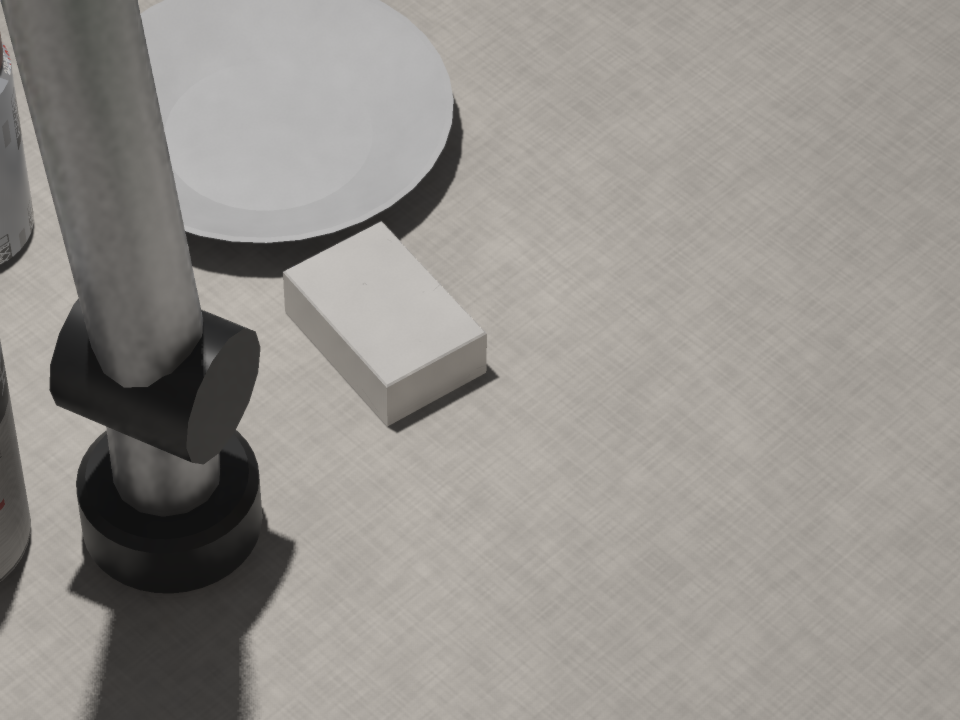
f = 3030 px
How much larger is the depth of the plate seen at (294, 112) than that of the point at (17, 476)?
0.6ft.

How much is the distance from the plate seen at (294, 112) to the point at (241, 347)?
0.8ft.

What's the depth to the box seen at (385, 323)?
4.2ft.

Does the point at (273, 168) or the point at (241, 347) sit farther from the camera?
The point at (273, 168).

What's the length of the vector from the box seen at (385, 323) to the point at (122, 659)?
0.6ft.

How far back from the lens is the point at (826, 641)?
4.0ft.

How far from the camera would you say the point at (149, 9) is?
4.6ft.

I'd like the distance from the camera to the point at (120, 282).
3.5ft.

